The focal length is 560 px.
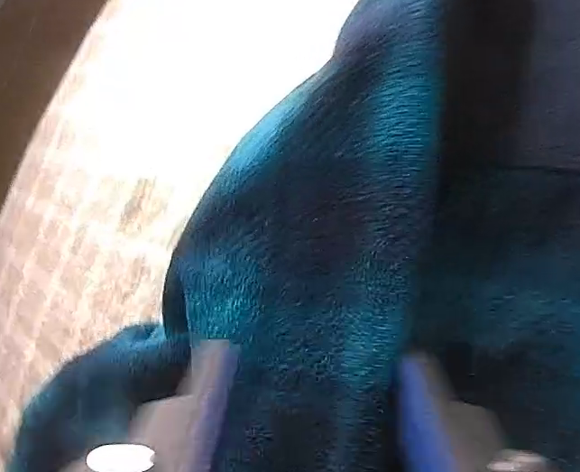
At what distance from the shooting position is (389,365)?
107 millimetres

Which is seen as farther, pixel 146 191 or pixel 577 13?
pixel 146 191

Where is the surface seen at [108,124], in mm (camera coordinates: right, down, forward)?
(-109, -66, 319)

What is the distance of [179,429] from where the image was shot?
0.087 m

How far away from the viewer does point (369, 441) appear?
104mm

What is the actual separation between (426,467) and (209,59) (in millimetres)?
240

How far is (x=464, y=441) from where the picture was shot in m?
0.082

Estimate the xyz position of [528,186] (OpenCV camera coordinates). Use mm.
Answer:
(53, -11, 116)

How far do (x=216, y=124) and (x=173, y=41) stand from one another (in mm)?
93

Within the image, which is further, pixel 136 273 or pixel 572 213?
pixel 136 273

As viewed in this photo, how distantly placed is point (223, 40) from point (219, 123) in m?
0.058

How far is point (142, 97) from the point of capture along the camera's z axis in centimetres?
30.4

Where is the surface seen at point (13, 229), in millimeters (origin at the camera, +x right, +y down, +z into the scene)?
(-196, -3, 361)

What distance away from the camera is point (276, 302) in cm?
12.2

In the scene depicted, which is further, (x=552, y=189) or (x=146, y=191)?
(x=146, y=191)

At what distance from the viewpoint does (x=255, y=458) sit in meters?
0.110

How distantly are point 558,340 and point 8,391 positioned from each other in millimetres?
298

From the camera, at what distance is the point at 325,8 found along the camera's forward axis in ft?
0.759

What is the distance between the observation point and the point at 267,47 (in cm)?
24.7

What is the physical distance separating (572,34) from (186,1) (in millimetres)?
256

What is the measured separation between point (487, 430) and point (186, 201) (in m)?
0.181
